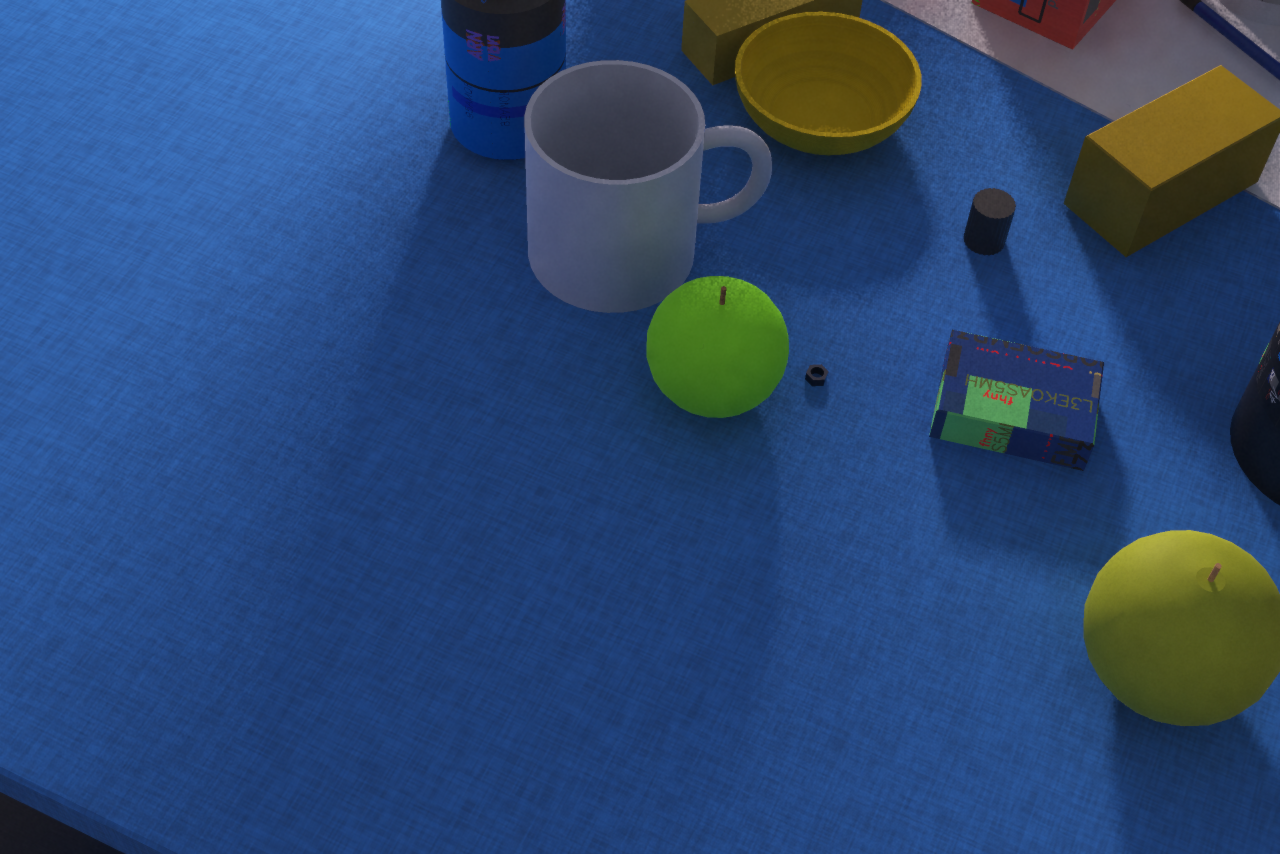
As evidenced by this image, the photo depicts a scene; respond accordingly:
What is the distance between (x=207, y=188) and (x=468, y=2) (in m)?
0.18

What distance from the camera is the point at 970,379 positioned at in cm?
80.6

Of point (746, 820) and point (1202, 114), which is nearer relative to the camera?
point (746, 820)

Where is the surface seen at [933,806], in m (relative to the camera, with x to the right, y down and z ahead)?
(0.120, 0.155, 0.696)

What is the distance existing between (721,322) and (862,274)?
0.434 ft

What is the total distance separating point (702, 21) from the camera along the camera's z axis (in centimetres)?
93.7

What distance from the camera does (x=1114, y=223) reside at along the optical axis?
0.88 m

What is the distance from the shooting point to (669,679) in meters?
0.73

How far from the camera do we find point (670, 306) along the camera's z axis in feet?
2.57

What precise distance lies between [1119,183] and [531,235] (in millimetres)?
298

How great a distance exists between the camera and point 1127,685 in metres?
0.69

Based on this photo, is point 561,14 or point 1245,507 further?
point 561,14

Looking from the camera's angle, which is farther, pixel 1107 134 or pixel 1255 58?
pixel 1255 58

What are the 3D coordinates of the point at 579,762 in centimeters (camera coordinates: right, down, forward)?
(-2.5, 13.8, 70.3)

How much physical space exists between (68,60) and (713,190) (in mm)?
370

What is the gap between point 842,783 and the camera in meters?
0.70

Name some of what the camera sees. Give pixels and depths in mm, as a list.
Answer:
- block (1172, 159): 859 mm
- mug (630, 219): 800 mm

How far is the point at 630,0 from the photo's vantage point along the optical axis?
3.279 ft
